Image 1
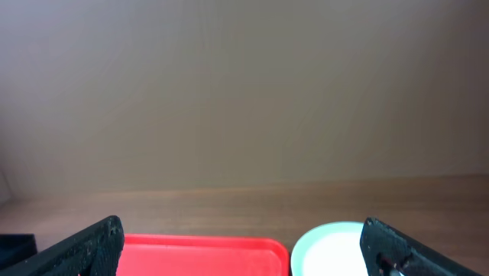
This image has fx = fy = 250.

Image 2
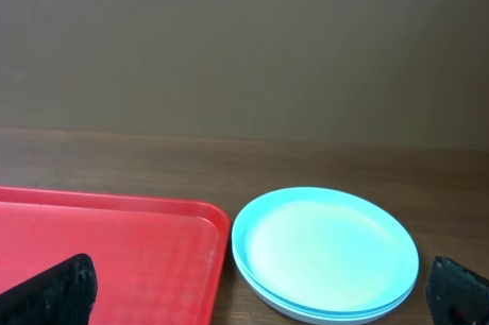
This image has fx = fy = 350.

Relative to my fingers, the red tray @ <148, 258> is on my left.
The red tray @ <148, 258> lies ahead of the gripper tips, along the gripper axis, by 200 mm.
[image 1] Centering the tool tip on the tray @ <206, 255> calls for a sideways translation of 66 mm to the left.
